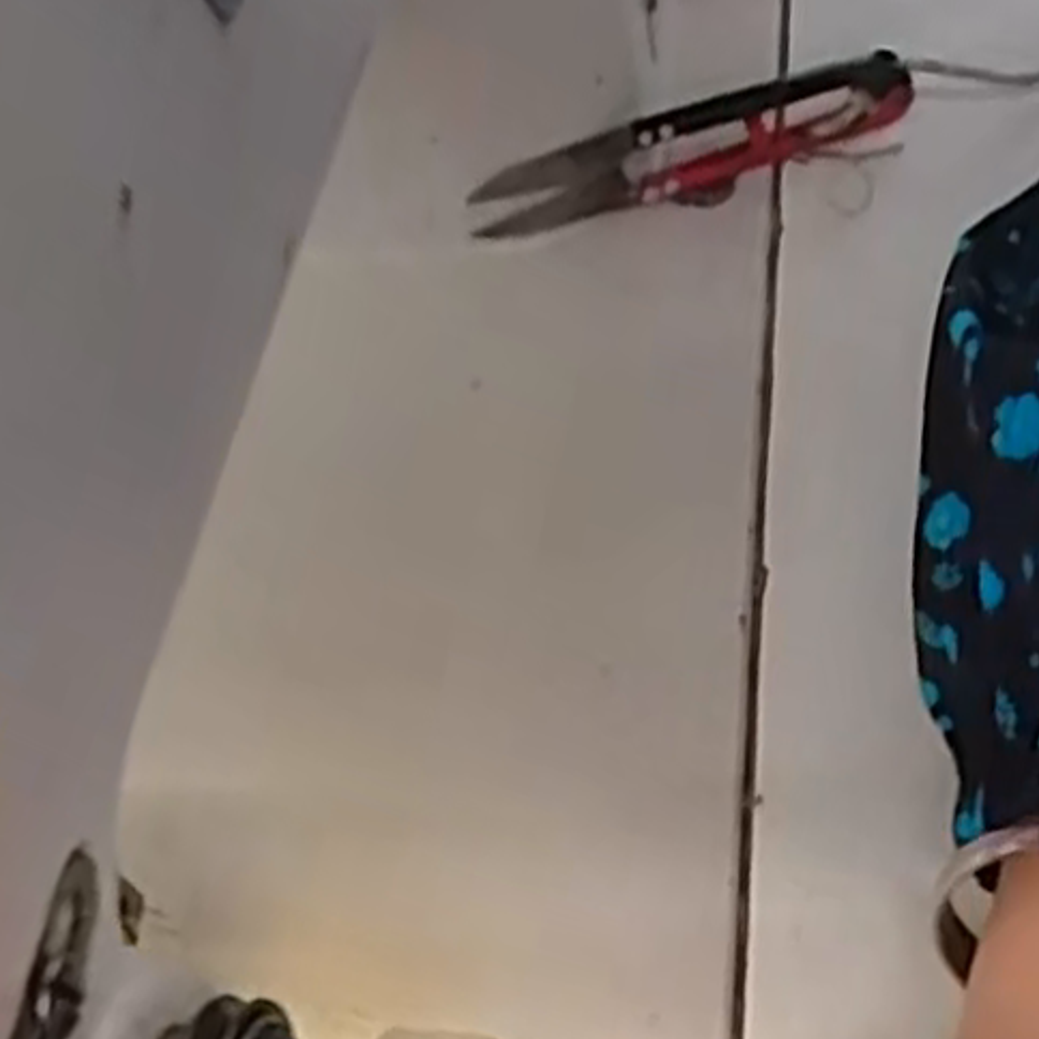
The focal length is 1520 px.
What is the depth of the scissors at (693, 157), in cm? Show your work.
Opposite edges: (474, 230), (911, 101)
Actual span across the line of sight ≈ 10.3 cm
Span in the image = √((911 − 474)² + (230 − 101)²) = 456 px
Distance = focal length × actual span / span in the image = 1520 × 10.3 / 456 = 34.3 cm
